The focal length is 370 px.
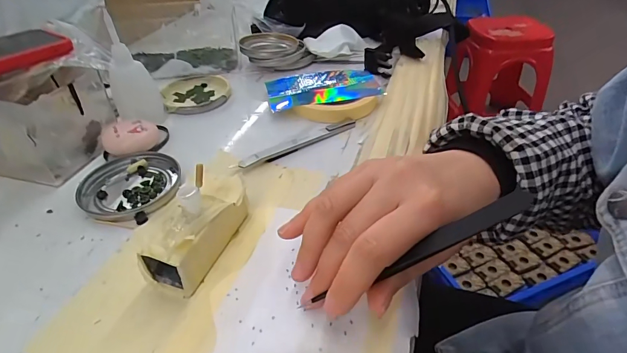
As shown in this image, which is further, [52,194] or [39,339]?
[52,194]

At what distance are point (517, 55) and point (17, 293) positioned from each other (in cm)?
169.1

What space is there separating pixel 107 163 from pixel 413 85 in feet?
1.079

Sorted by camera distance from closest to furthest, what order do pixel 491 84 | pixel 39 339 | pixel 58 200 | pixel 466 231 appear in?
pixel 466 231, pixel 39 339, pixel 58 200, pixel 491 84

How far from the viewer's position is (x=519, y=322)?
38.1 centimetres

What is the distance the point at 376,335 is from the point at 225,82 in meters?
0.345

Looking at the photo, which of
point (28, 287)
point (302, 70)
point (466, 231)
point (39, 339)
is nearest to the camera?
point (466, 231)

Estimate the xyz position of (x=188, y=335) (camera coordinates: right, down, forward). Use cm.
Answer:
(-7.1, 9.0, 20.7)

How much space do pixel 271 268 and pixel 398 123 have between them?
0.656 ft

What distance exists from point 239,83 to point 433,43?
0.300 metres

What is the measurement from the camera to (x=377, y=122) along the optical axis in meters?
0.372

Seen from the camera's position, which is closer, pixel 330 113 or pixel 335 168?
pixel 335 168

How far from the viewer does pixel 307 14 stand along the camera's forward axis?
66.3cm

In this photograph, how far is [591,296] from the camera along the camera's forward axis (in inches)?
8.53

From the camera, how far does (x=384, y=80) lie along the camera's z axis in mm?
455

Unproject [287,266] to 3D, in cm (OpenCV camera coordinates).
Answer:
(-1.7, 5.9, 24.2)

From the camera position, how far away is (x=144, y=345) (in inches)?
7.99

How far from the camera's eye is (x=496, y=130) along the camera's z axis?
245 millimetres

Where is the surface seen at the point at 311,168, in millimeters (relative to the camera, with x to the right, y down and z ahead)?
(-1, -7, 323)

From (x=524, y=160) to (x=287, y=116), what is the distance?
0.747ft

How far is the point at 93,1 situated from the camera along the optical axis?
1.610 ft

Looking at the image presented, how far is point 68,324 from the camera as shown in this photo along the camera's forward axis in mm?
215

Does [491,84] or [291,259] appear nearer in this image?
[291,259]
